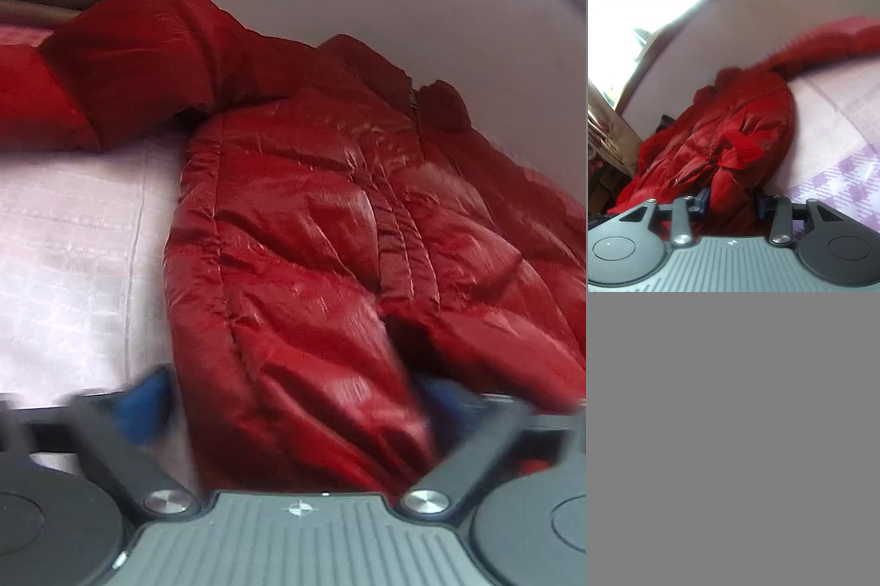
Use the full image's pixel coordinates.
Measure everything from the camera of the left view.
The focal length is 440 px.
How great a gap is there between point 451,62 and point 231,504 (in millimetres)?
782

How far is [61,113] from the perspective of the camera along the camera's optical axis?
0.747 feet

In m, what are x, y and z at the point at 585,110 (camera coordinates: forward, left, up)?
(0.702, -0.599, 0.368)

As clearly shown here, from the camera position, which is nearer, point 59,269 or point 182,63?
point 59,269

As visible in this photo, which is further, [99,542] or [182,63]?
[182,63]

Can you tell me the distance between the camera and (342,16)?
59.8 centimetres

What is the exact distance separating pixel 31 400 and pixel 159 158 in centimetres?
19.1

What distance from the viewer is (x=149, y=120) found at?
0.253m

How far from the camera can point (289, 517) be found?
59 mm

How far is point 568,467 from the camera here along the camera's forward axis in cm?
6.3

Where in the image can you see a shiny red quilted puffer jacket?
(364, 242)

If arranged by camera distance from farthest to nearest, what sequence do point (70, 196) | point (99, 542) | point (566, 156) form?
point (566, 156) > point (70, 196) > point (99, 542)

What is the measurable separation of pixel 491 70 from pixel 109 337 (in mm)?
768

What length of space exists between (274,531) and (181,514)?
0.58 inches

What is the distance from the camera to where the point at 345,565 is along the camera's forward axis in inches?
1.94

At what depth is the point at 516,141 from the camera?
755mm

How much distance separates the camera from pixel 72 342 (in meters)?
0.162

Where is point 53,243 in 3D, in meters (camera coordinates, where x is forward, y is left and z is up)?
(0.193, 0.117, 0.023)
